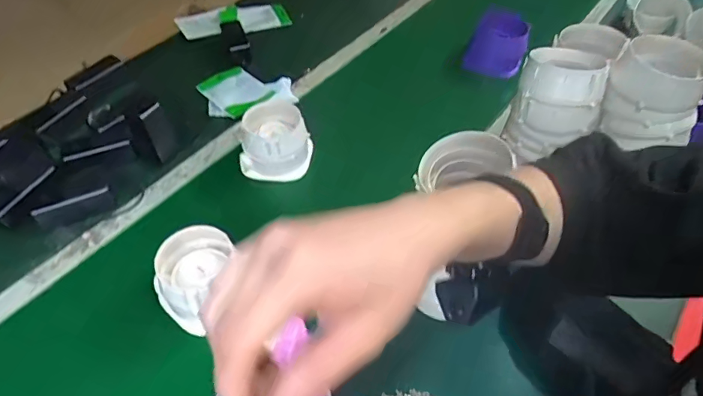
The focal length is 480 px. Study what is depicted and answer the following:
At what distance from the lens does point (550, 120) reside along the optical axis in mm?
711

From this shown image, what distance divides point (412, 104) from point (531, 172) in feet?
3.757

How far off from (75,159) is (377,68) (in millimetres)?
767

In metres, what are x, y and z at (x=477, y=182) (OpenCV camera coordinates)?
(0.083, -0.011, 0.314)

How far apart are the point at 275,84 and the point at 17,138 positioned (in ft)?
1.695

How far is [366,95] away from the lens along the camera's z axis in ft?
4.449

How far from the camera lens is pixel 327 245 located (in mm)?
216

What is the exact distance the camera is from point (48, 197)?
2.826 ft

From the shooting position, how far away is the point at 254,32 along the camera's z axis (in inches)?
50.92

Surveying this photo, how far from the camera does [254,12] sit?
4.236 ft

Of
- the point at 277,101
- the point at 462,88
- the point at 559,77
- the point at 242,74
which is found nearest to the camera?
the point at 559,77

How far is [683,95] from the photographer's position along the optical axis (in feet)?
2.146

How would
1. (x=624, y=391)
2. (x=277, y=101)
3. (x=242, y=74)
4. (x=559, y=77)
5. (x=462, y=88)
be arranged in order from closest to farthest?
1. (x=624, y=391)
2. (x=559, y=77)
3. (x=277, y=101)
4. (x=242, y=74)
5. (x=462, y=88)

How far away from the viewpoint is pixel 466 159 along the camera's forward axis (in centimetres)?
63.0

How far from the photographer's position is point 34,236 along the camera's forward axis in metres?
0.845

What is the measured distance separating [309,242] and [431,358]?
0.623 m

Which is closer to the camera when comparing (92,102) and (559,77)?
(559,77)

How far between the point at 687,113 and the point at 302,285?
700 mm

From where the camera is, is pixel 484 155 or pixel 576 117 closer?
pixel 484 155

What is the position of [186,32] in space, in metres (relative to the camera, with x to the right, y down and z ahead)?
(-0.422, -0.422, 1.213)

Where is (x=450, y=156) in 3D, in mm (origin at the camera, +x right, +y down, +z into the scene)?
(129, -54, 620)

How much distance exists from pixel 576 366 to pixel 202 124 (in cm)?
78.3

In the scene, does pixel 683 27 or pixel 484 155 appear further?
pixel 683 27
